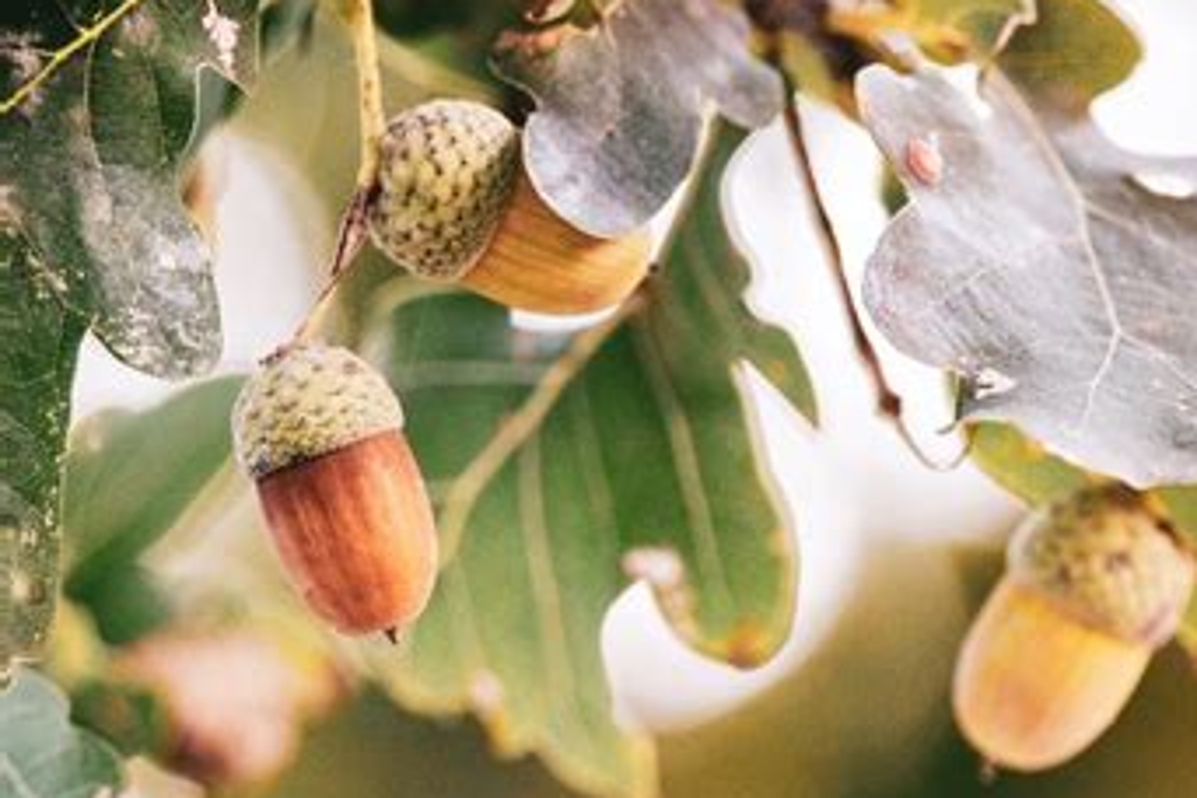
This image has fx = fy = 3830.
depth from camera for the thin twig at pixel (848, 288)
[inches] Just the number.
13.9
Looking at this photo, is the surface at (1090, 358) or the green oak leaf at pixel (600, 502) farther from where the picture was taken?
green oak leaf at pixel (600, 502)
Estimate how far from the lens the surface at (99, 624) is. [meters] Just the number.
0.416
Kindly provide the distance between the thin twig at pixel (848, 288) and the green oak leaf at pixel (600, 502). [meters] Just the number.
0.085
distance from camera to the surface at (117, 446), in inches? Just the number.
16.8
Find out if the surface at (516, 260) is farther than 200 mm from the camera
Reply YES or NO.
YES.
